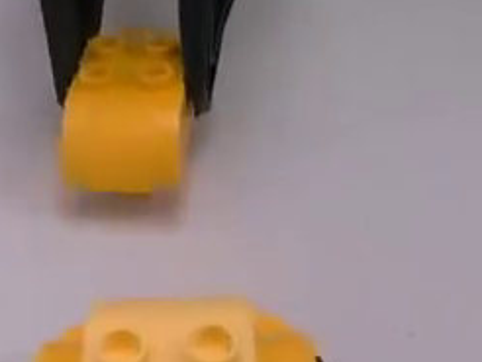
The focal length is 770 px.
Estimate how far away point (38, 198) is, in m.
0.227
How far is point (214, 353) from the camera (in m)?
0.140
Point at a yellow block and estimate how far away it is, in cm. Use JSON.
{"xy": [126, 112], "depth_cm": 20.4}
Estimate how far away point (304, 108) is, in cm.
25.1
